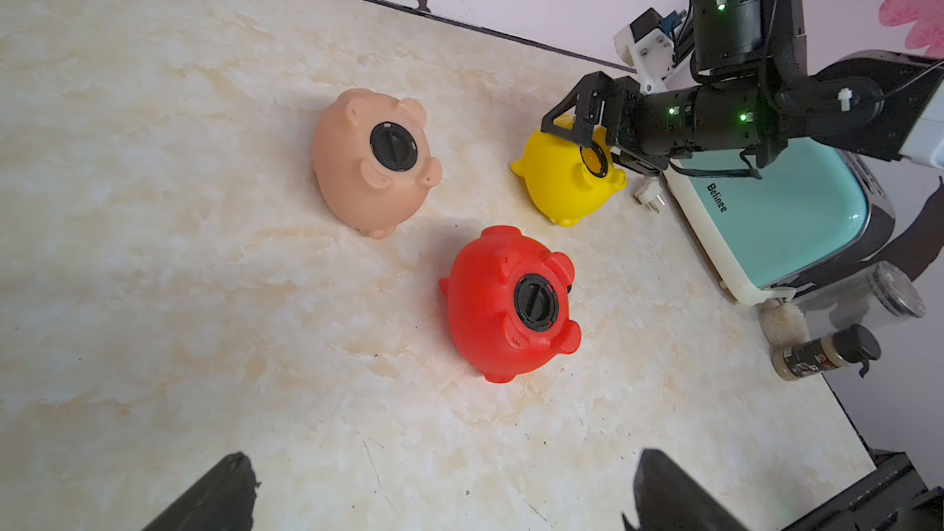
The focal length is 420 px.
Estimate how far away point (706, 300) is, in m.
0.576
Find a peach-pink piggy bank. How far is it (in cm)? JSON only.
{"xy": [378, 169], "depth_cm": 33.8}
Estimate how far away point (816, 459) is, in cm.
51.2
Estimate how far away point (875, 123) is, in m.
0.287
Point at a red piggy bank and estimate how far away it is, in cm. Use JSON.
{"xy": [505, 288], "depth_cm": 32.7}
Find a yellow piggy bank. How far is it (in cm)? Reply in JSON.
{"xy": [559, 169], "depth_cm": 47.0}
